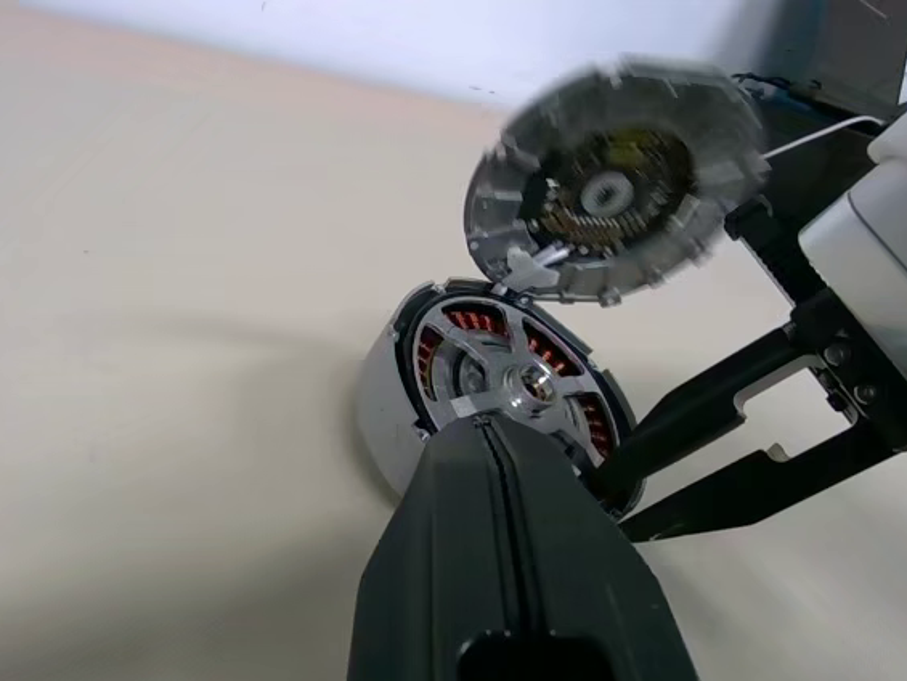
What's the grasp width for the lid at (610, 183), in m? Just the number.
0.083
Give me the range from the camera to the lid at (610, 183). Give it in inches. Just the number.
6.3
